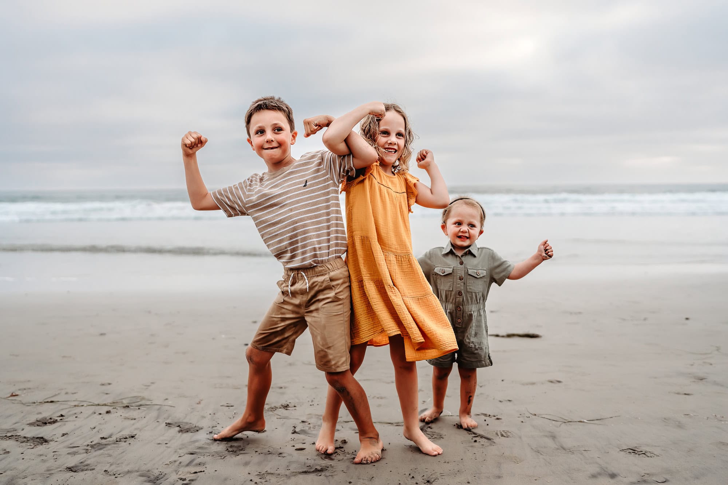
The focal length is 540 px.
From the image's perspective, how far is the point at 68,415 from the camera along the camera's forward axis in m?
3.38

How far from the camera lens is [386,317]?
2744mm

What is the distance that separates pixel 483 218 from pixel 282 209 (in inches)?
51.9

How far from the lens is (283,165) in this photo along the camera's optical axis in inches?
114

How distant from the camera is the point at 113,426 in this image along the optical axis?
3.21 meters

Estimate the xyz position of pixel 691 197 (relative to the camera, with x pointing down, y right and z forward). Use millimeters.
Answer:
(-1936, 14104, 23281)

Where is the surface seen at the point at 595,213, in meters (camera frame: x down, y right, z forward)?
(-1.01, 8.10, 18.92)

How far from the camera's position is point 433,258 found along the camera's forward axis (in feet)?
10.8

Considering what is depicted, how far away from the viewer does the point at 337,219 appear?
2.78 metres

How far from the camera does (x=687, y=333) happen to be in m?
5.07

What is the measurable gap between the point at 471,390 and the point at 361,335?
2.95 ft

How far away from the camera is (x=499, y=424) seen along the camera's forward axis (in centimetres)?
324

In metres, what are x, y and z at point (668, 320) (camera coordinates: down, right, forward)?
(0.80, 3.12, 5.55)

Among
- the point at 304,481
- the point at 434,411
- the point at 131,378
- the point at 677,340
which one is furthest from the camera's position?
the point at 677,340

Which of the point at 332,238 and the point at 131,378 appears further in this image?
the point at 131,378

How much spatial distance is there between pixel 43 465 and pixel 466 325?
2345 millimetres

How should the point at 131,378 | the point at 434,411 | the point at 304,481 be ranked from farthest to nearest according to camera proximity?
the point at 131,378
the point at 434,411
the point at 304,481

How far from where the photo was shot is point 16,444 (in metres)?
2.94

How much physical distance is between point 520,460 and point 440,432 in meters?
0.53

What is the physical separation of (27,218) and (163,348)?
1731cm

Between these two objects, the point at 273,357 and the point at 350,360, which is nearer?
the point at 350,360

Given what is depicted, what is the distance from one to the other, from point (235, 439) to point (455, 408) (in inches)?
55.4

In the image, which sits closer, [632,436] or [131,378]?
[632,436]
